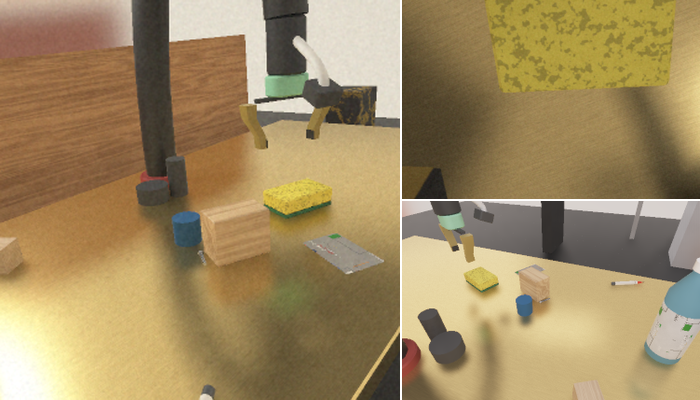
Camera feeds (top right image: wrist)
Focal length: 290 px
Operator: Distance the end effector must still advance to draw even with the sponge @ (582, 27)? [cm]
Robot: 6.7 centimeters along the approach axis.
